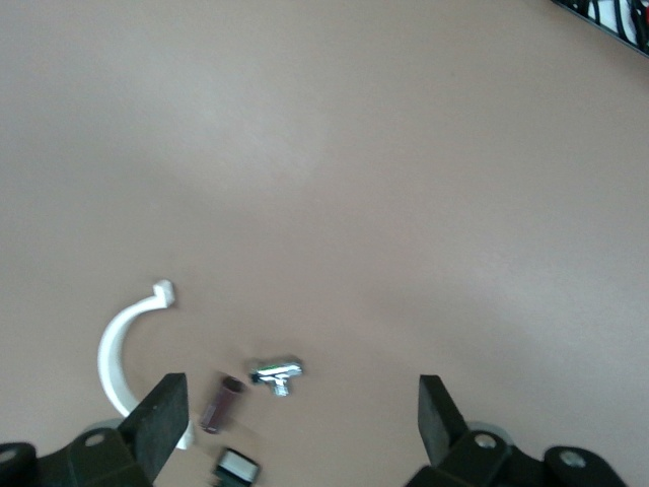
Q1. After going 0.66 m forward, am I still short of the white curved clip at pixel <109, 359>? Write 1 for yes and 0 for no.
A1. 0

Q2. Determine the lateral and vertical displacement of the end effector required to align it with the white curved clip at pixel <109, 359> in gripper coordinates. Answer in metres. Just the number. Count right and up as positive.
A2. (-0.252, -0.098)

